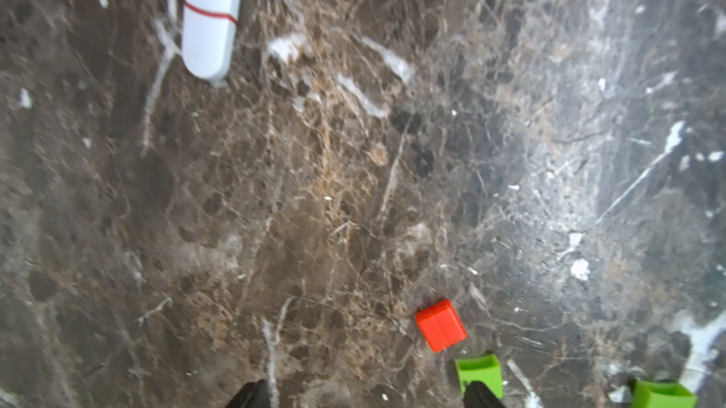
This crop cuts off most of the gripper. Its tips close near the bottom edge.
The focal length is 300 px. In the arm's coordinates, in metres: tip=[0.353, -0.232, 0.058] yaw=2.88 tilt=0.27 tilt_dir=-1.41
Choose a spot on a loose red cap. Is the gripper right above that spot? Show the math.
Loose red cap: pixel (442, 325)
Going straight down, the gripper lands at: (374, 321)
Gap right in the picture ≈ 0.029 m
Gap up in the picture ≈ 0.004 m
Picture right, in the arm's axes = (cos(yaw), sin(yaw)) = (cos(2.88), sin(2.88)) = (-0.966, 0.259)
Picture up, in the arm's axes = (-sin(yaw), cos(yaw)) = (-0.259, -0.966)
Move = gap right × picture right + gap up × picture up = 0.029 × (-0.966, 0.259) + 0.004 × (-0.259, -0.966) = (-0.029, 0.004) m
New position = tip + move = (0.353, -0.232) + (-0.029, 0.004) = (0.324, -0.228) m
Distance to move = √((-0.029)² + 0.004²) = 0.029 m
Lined up (within 0.02 m)? 0.029 ≥ 0.02, so no
